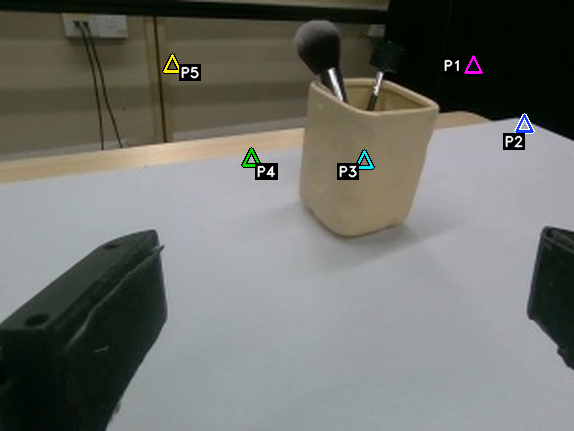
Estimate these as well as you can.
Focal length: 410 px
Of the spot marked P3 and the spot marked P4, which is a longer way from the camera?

Of the spot marked P3 and the spot marked P4, the one sitting further away is the spot marked P4.

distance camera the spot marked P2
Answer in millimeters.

Measured from the camera, the spot marked P2 is 646 mm away.

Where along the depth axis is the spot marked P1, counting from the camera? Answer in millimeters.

The spot marked P1 appears at a camera distance of 1321 mm.

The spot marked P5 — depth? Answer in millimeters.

Measured from the camera, the spot marked P5 is 1440 mm away.

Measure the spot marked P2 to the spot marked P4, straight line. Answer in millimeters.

Going straight from the spot marked P2 to the spot marked P4 covers 477 mm.

